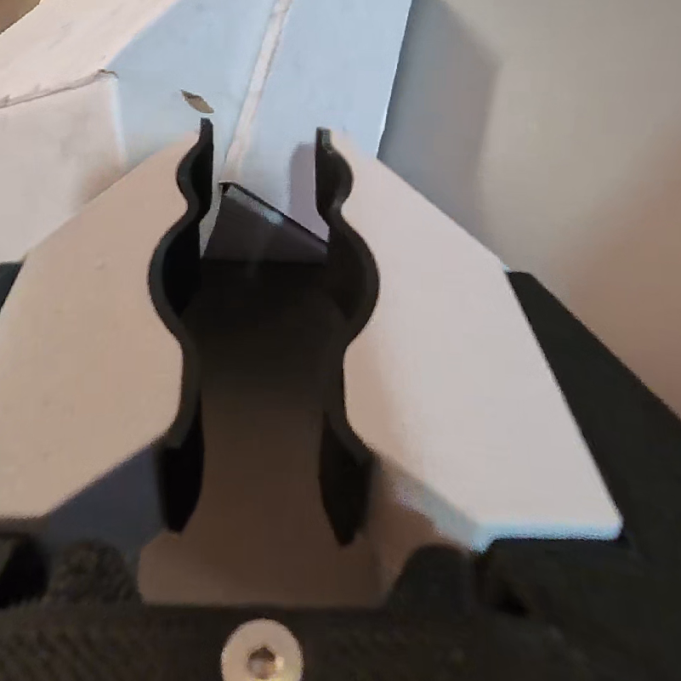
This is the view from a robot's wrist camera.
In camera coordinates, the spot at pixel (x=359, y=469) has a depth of 3 inches.
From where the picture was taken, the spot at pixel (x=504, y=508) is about 3 inches away.
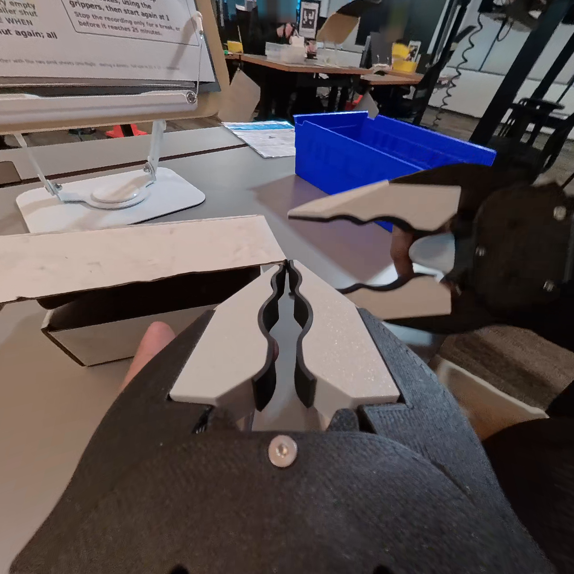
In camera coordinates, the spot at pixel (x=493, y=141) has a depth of 60 inches.
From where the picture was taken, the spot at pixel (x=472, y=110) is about 196 inches away.
